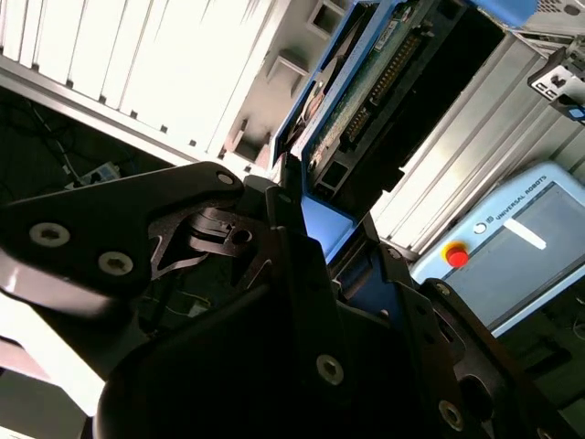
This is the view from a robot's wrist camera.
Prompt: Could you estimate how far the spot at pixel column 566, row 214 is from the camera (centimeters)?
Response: ~50.3 cm.

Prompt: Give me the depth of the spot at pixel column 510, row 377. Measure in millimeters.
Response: ~92 mm.

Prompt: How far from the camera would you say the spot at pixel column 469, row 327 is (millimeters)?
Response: ~107 mm.

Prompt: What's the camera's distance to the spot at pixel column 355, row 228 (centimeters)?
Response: ~13.7 cm.

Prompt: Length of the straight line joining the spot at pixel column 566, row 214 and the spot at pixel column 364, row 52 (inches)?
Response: ~20.3 in.

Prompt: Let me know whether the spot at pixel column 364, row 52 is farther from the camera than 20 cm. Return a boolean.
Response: False

